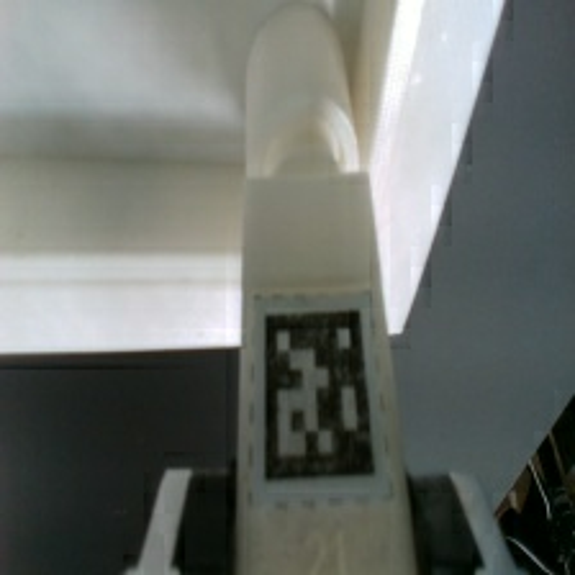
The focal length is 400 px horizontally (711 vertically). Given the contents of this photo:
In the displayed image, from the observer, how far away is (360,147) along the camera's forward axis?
4.82 inches

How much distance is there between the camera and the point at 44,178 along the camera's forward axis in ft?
0.44

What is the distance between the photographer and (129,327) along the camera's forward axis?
0.14 meters

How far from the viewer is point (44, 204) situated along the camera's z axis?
0.13 meters

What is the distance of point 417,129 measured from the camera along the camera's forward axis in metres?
0.11

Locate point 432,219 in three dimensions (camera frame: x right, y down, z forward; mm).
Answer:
(45, -11, 130)

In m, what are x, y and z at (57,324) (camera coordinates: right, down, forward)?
(-0.078, 0.008, 0.135)

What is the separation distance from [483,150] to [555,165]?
0.112 feet

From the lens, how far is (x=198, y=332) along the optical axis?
5.67 inches

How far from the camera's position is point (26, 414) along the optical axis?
21.0 cm

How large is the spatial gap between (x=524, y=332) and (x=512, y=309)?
0.70 inches

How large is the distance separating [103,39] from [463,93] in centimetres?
10.3

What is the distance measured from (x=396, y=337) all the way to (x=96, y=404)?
15.6 cm

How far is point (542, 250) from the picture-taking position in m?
0.19

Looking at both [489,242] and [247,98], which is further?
[489,242]

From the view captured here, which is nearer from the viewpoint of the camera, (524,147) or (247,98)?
(247,98)

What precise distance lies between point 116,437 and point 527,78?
21.9 cm

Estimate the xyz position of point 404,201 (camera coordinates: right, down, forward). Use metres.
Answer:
(0.035, -0.014, 0.125)

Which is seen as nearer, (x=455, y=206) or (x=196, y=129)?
(x=196, y=129)

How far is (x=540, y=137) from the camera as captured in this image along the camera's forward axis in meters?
0.16

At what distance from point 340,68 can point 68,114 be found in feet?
0.28

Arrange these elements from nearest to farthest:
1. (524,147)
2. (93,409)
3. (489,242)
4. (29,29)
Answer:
(29,29)
(524,147)
(489,242)
(93,409)

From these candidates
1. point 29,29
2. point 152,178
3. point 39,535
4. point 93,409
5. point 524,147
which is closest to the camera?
point 29,29
